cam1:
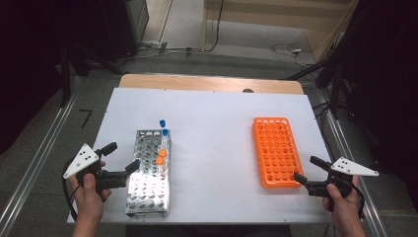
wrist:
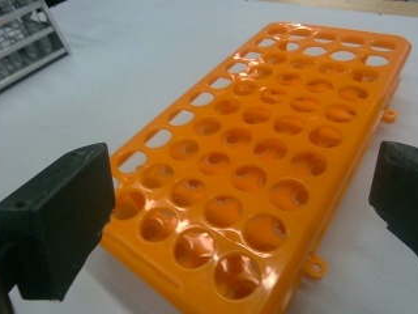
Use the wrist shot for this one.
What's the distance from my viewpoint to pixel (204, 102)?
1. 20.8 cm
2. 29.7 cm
1
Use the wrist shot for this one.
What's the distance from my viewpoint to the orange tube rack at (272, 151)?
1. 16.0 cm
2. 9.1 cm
1
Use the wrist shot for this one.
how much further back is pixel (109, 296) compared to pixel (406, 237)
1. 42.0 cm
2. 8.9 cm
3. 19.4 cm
2
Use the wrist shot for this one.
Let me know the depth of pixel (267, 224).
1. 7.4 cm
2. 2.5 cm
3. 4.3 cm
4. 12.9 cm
4
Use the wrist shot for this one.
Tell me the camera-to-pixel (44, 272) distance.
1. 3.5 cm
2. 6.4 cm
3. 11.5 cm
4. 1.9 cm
2
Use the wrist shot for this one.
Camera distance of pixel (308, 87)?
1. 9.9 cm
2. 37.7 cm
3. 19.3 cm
3
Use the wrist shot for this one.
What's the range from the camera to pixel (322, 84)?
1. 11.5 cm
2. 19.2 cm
2
